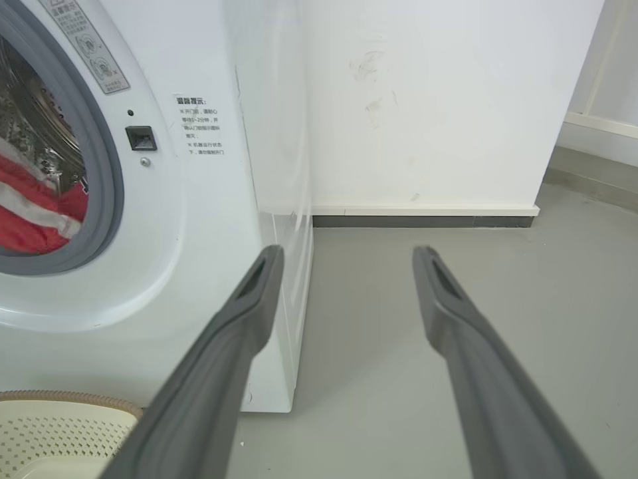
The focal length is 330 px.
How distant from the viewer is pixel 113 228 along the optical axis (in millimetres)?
370

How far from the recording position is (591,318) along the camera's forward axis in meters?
0.685

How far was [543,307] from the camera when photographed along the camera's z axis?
0.725m

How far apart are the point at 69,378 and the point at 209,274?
1.160ft

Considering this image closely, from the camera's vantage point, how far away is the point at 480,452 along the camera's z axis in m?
0.062

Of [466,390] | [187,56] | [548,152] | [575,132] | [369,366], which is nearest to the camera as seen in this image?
[466,390]

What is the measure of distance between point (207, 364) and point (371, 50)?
83.3cm

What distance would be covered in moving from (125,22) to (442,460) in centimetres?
65.1

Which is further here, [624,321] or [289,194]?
[624,321]

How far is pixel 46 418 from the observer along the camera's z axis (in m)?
0.485

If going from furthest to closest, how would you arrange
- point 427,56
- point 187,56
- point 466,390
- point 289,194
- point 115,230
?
point 427,56 → point 289,194 → point 115,230 → point 187,56 → point 466,390

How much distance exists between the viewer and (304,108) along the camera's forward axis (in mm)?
690

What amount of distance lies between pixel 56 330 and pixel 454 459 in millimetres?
602

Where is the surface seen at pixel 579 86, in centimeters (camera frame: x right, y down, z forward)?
(99.5, -58.5, 115.1)

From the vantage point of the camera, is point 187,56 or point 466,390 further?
point 187,56

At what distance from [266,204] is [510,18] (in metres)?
0.731

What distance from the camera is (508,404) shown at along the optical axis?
60mm

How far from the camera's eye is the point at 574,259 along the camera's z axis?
2.781ft

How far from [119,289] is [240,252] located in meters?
0.190

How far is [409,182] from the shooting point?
92.9 cm

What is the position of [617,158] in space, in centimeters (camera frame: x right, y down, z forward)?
(121.1, -33.2, 121.6)

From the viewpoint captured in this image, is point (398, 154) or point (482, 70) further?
point (398, 154)

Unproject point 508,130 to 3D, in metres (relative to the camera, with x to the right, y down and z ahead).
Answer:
(0.495, -0.287, 0.818)
